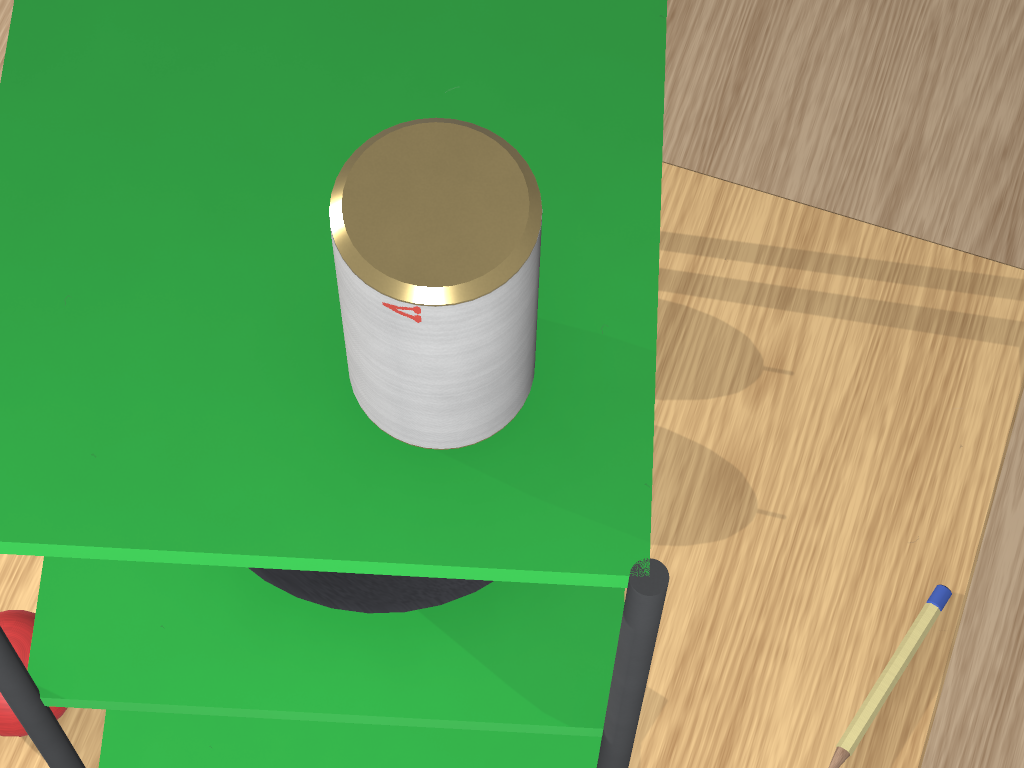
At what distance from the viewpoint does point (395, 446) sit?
811 millimetres

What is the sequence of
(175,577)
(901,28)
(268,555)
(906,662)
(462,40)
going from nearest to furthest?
(268,555)
(462,40)
(175,577)
(906,662)
(901,28)

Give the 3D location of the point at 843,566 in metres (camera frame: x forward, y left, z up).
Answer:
(1.412, -0.203, -0.112)

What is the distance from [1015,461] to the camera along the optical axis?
2.33 meters

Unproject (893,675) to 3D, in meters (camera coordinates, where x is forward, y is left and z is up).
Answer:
(1.374, -0.227, -0.173)

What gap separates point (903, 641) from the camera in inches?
54.56

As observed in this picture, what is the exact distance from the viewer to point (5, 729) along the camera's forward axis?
1322 mm

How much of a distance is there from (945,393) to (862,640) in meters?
0.17

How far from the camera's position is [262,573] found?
38.06 inches

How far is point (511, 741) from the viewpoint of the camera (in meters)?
1.16

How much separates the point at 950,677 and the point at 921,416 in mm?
837

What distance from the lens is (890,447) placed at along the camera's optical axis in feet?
4.74

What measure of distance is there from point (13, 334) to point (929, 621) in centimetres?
72.4

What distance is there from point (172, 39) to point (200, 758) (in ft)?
1.38

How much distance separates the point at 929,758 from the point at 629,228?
1456 millimetres

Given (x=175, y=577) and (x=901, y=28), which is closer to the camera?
(x=175, y=577)

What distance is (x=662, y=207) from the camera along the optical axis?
4.967ft

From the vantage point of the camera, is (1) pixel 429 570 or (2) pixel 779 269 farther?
(2) pixel 779 269

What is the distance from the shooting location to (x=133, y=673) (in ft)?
3.19

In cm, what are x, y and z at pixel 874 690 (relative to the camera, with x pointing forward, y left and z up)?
(137.1, -21.5, -18.2)

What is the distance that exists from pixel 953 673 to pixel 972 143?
595 millimetres

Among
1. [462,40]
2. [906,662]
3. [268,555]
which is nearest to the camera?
[268,555]
